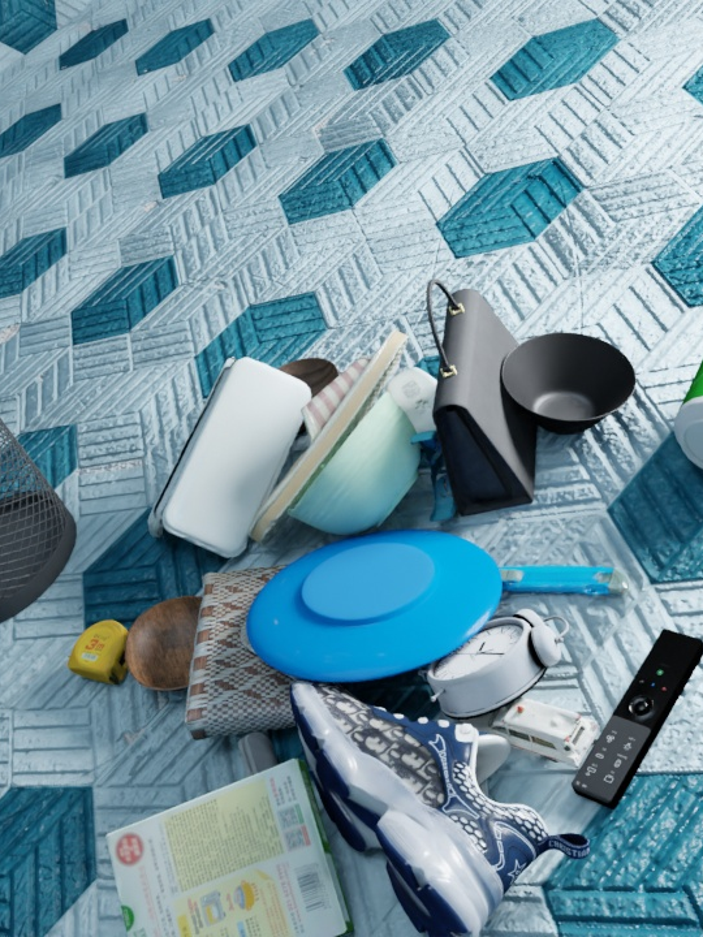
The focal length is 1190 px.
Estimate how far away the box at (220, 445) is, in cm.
126.9
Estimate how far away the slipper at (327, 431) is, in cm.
121.0
